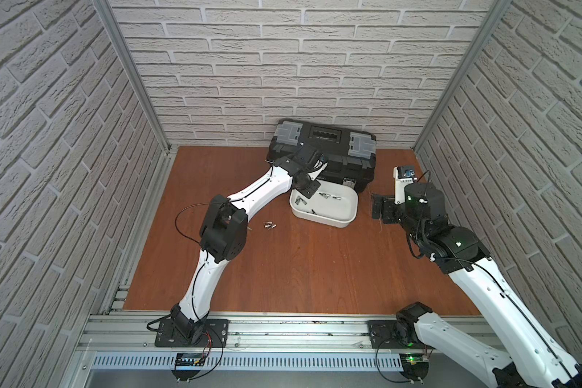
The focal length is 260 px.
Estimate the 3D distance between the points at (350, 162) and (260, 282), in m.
0.515
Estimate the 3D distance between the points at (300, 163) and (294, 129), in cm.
32.3
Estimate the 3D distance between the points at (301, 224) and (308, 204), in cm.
8.8
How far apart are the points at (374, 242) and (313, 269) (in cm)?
24.3
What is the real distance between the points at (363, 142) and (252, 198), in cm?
58.4
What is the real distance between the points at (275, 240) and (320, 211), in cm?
20.7
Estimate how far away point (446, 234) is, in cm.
49.5
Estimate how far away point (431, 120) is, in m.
1.112
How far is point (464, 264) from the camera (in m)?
0.451
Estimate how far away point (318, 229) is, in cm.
96.5
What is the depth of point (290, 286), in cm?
84.2
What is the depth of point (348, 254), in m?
0.908
